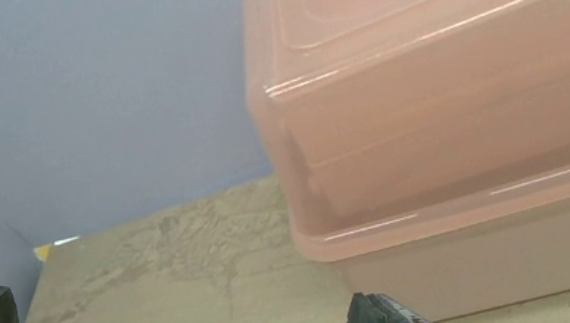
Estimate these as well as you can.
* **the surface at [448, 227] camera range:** 332mm
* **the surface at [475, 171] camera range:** 326mm
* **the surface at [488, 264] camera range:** 366mm
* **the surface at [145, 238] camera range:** 607mm
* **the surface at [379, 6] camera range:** 313mm
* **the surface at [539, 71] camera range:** 295mm
